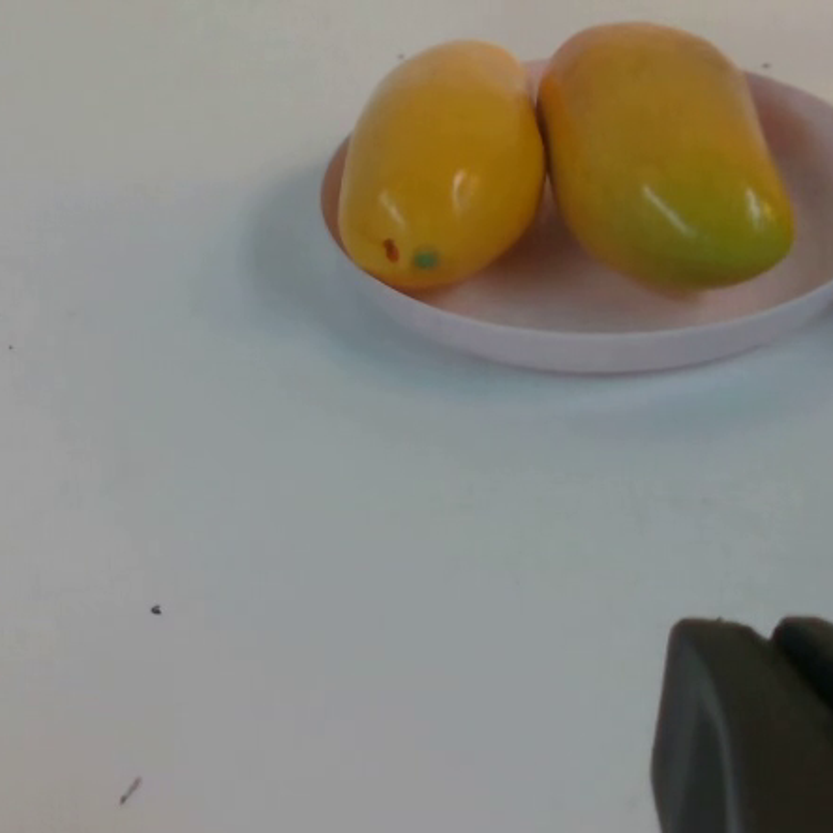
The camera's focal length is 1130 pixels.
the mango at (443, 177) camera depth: 13 in
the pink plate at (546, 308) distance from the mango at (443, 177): 2 in
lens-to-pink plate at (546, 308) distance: 14 in
